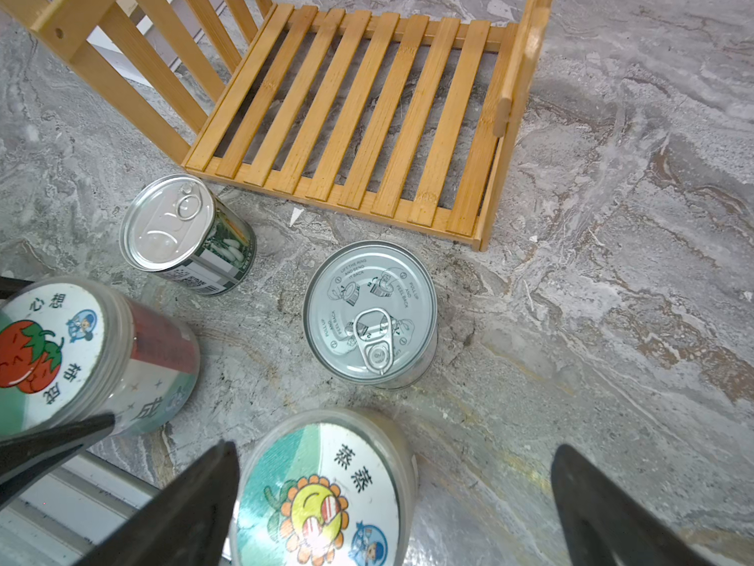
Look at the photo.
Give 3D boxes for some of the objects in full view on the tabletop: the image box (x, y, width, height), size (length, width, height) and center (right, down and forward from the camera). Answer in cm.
- silver tin can: [120, 174, 136, 121]; [7.6, 7.1, 6.1]; [-14.5, -3.2, 28.3] cm

